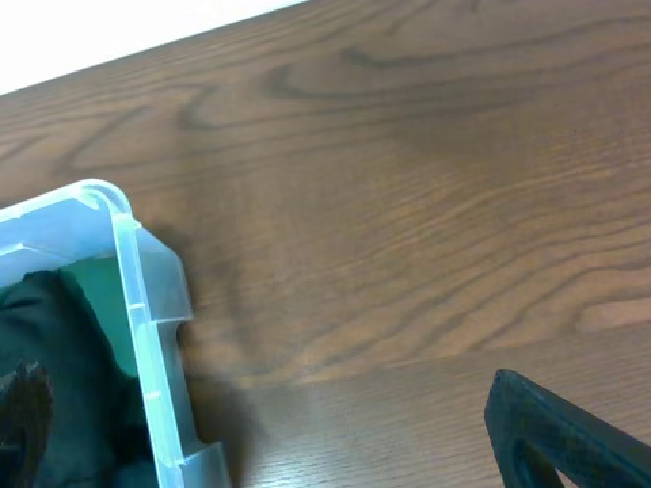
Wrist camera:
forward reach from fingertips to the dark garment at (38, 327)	0.200 m.
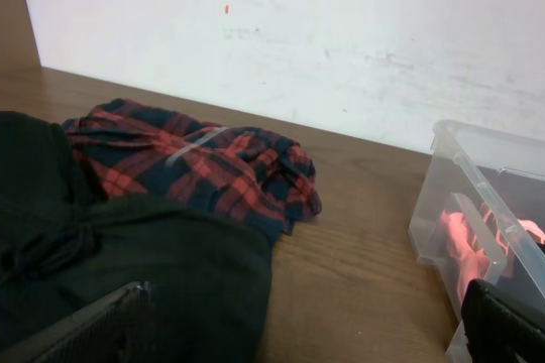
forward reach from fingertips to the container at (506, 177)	0.274 m.
